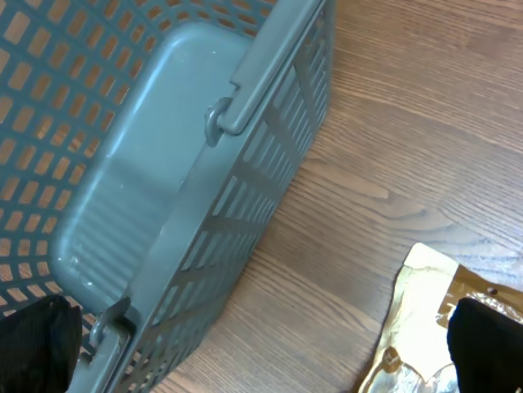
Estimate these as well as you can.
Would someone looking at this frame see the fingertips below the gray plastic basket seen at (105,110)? yes
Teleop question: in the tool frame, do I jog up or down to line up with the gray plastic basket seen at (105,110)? down
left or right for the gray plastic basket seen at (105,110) left
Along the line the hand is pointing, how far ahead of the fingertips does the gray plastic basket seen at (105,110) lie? 36.5 centimeters
